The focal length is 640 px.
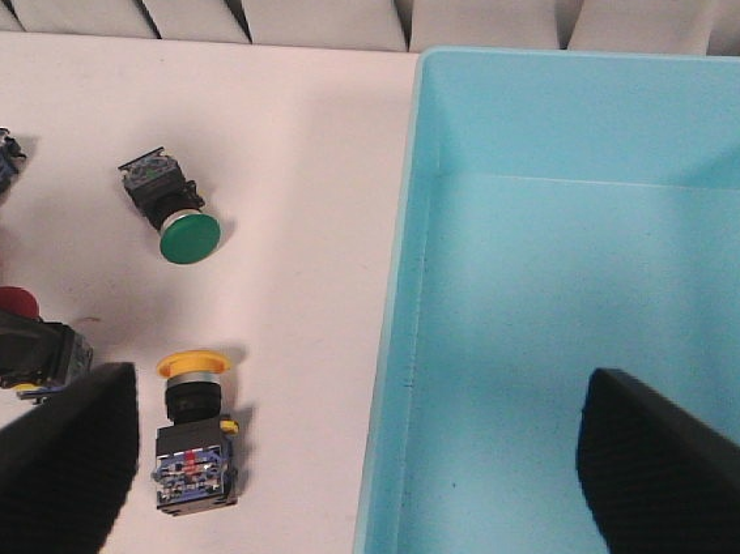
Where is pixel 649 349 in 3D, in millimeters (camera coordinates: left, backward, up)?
(-156, -366, -40)

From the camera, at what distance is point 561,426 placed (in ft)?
1.136

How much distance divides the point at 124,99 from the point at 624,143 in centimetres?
35.9

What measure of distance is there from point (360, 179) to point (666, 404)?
0.354 m

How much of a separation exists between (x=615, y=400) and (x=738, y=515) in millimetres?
30

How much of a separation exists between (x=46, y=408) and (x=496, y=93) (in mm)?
323

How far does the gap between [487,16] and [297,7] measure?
137 mm

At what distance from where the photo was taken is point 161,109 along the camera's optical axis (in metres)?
0.483

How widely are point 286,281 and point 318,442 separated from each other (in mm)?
104

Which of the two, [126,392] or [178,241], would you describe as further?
[178,241]

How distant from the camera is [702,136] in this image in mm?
376

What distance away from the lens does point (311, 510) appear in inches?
13.10

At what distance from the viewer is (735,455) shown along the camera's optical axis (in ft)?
0.284

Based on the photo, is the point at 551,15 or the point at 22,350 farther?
the point at 551,15

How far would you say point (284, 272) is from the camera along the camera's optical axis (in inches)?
15.99

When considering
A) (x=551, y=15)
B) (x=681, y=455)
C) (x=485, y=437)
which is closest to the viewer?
(x=681, y=455)

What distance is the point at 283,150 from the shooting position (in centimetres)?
45.6

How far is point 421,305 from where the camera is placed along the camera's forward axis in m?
0.383

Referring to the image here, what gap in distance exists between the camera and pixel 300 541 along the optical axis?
0.326 m

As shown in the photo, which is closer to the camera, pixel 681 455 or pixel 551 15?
pixel 681 455

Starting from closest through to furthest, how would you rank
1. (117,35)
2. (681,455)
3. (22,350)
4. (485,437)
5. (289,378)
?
1. (681,455)
2. (22,350)
3. (485,437)
4. (289,378)
5. (117,35)

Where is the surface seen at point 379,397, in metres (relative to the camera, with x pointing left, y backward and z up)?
(-0.004, -0.251, -0.047)

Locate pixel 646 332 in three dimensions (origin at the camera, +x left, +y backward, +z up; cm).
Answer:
(-15.7, -37.0, -3.1)
